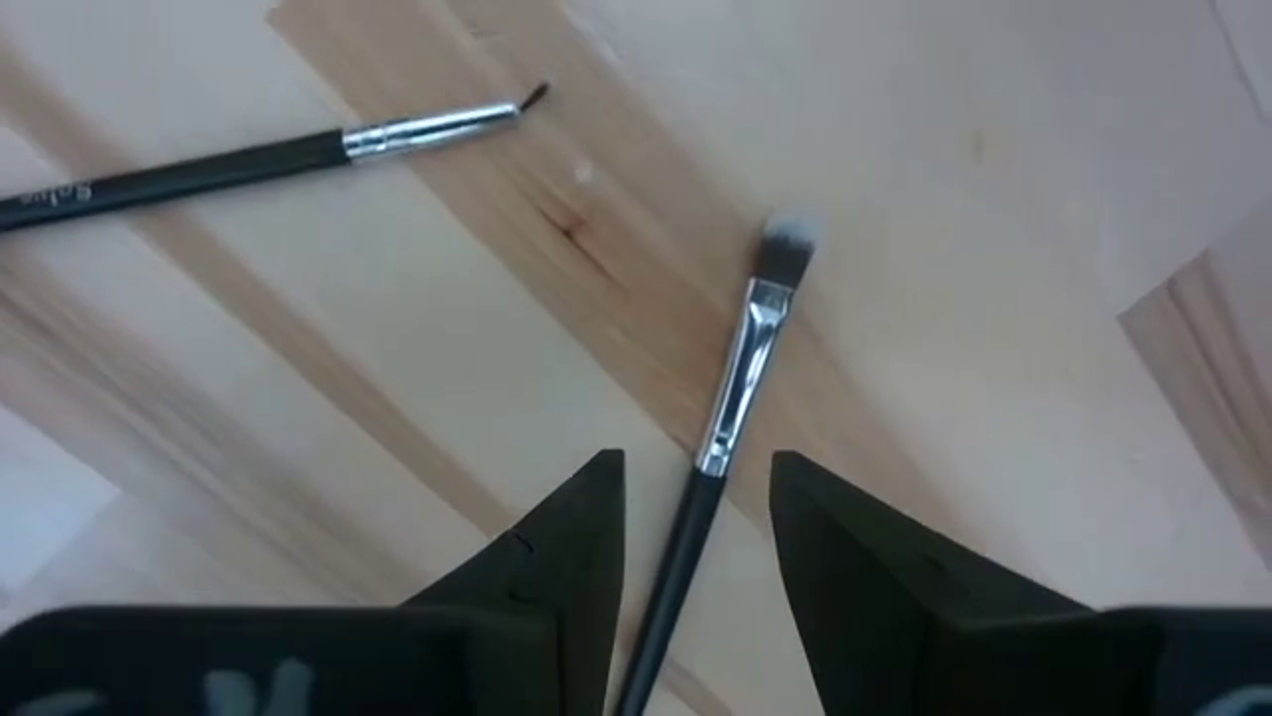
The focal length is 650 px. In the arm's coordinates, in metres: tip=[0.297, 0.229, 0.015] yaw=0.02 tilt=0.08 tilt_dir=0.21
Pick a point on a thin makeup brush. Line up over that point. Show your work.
Thin makeup brush: at (784, 257)
Where the gripper would land: (682, 418)
Offset right in the picture ≈ 0.019 m
Offset up in the picture ≈ 0.032 m
Picture right, in the arm's axes = (cos(yaw), sin(yaw)) = (cos(0.02), sin(0.02)) = (1.000, 0.020)
Picture up, in the arm's axes = (-sin(yaw), cos(yaw)) = (-0.020, 1.000)
Move = offset right × picture right + offset up × picture up = 0.019 × (1.000, 0.020) + 0.032 × (-0.020, 1.000) = (0.018, 0.032) m
New position = tip + move = (0.297, 0.229) + (0.018, 0.032) = (0.315, 0.261) m
Length of the move = √(0.018² + 0.032²) = 0.037 m
Already lined up (within 0.02 m)? 0.037 ≥ 0.02, so no
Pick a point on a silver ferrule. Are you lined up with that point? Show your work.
Silver ferrule: at (766, 309)
Where the gripper would land: (682, 418)
Offset right in the picture ≈ 0.015 m
Offset up in the picture ≈ 0.022 m
Picture right, in the arm's axes = (cos(yaw), sin(yaw)) = (cos(0.02), sin(0.02)) = (1.000, 0.020)
Picture up, in the arm's axes = (-sin(yaw), cos(yaw)) = (-0.020, 1.000)
Move = offset right × picture right + offset up × picture up = 0.015 × (1.000, 0.020) + 0.022 × (-0.020, 1.000) = (0.015, 0.022) m
New position = tip + move = (0.297, 0.229) + (0.015, 0.022) = (0.312, 0.251) m
Length of the move = √(0.015² + 0.022²) = 0.027 m
Lined up (within 0.02 m)? 0.027 ≥ 0.02, so no
